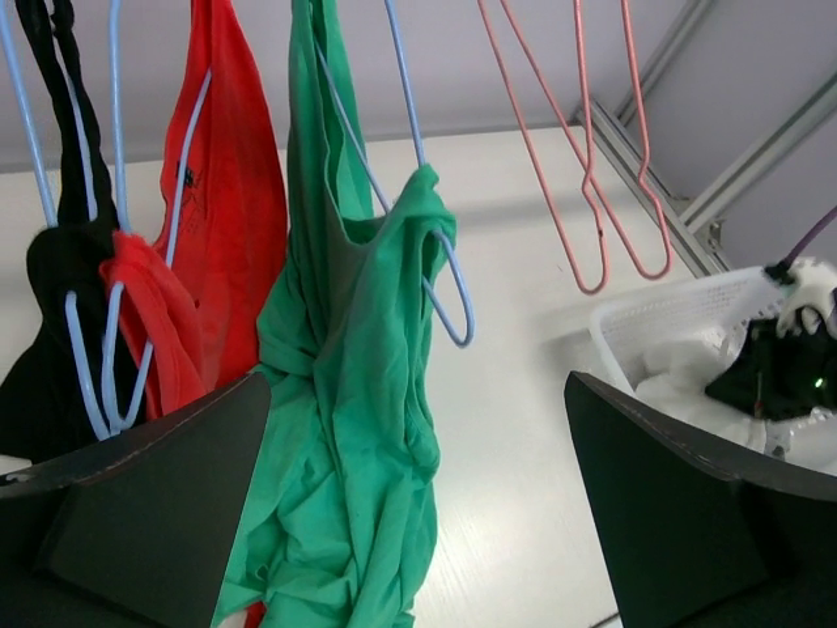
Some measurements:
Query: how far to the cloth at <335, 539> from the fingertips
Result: 33.6 centimetres
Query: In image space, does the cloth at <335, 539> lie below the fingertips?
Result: yes
